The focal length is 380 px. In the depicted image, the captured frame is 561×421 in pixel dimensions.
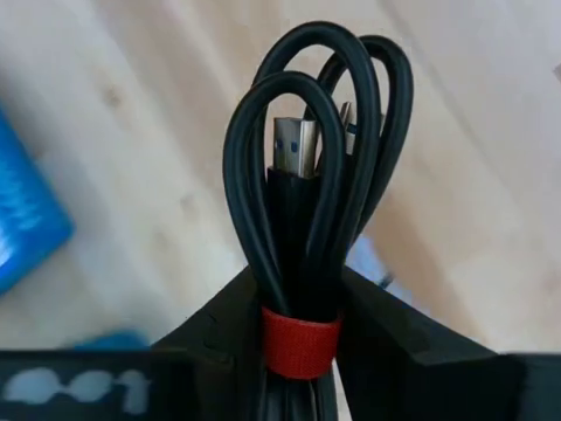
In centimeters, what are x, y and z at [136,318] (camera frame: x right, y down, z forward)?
(-8.6, 6.5, 22.1)

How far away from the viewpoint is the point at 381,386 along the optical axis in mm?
72

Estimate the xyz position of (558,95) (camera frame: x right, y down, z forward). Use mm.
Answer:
(127, -53, 178)

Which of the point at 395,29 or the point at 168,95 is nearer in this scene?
the point at 395,29

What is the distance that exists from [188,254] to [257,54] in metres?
0.12

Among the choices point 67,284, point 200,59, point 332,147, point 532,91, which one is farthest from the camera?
point 67,284

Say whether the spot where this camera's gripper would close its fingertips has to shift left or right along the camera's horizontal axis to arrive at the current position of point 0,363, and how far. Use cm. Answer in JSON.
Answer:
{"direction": "left", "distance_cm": 3.1}

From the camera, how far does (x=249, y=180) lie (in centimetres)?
8.4

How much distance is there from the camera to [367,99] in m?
0.08

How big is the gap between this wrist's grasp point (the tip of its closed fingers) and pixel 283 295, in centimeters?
2.6

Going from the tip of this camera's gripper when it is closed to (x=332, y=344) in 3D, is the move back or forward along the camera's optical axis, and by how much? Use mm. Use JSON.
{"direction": "back", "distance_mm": 25}

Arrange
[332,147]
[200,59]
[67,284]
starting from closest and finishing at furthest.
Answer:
[332,147] < [200,59] < [67,284]

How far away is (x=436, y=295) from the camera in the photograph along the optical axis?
7.50 inches

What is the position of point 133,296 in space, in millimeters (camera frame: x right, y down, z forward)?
(-88, 51, 221)

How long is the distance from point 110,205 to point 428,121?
0.18m

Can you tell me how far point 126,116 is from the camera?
0.710 feet

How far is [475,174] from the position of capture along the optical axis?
7.30 inches

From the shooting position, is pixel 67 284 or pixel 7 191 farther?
pixel 67 284

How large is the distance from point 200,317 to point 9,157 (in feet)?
0.65

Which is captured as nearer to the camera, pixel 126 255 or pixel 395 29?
pixel 395 29

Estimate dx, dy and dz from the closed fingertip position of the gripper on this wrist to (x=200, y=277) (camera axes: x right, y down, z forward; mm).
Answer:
(-51, 18, 103)

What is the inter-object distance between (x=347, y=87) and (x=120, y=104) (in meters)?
0.13

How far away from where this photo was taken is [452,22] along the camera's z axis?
184 mm

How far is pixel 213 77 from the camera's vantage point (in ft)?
0.68

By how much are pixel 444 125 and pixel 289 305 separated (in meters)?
0.14

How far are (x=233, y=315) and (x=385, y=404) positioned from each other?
3.3 cm

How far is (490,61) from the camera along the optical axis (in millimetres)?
182
